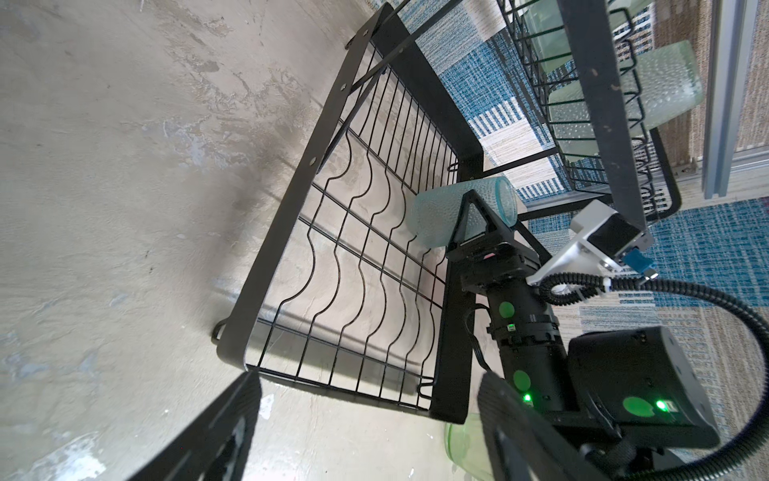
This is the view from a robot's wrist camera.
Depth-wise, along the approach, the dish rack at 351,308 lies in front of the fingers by 17 centimeters.
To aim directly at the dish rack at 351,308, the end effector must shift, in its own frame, down.
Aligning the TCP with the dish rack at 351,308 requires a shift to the left.
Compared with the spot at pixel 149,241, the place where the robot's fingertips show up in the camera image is lower.
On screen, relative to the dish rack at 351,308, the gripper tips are lower.
